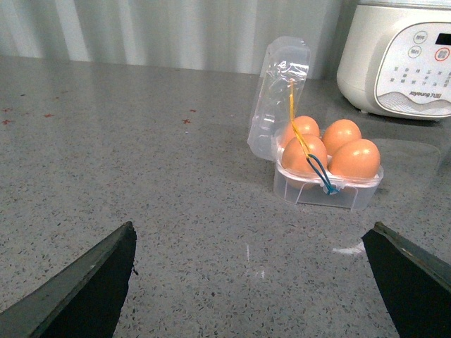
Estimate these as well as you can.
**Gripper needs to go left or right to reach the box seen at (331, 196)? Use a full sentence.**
In this image, the box seen at (331, 196) sits on the gripper's right.

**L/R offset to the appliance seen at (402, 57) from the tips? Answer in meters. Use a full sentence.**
The arm's lateral step to align the jaws with the appliance seen at (402, 57) is 0.252 meters right.

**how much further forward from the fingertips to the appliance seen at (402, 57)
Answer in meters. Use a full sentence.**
Projected onto the approach axis, the distance from the fingertips to the appliance seen at (402, 57) comes to 0.361 meters.

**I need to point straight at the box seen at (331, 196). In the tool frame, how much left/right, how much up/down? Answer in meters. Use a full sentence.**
The sideways and vertical offset from the gripper's axis to the box seen at (331, 196) is 0.090 meters right and 0.080 meters down.

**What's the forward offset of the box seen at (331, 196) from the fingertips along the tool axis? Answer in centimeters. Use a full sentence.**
Ignoring sideways offset, the box seen at (331, 196) is ahead of the fingertips along the approach axis by 13.7 centimeters.

